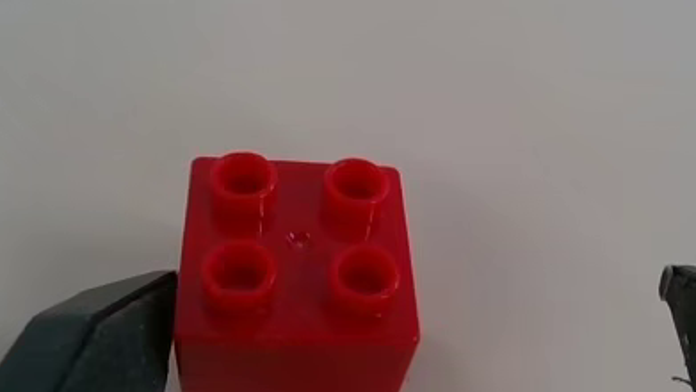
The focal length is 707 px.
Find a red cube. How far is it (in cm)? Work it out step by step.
Position in the image: (296, 300)
Opposite edges: (177, 302), (417, 302)
Span in the image = 417 - 177 = 240 px
Actual span: about 3.1 cm
Distance = focal length * actual span / span in the image = 707 * 3.1 / 240 = 9.1 cm
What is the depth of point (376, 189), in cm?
10.3
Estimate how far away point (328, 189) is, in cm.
9.9
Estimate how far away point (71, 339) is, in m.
0.070
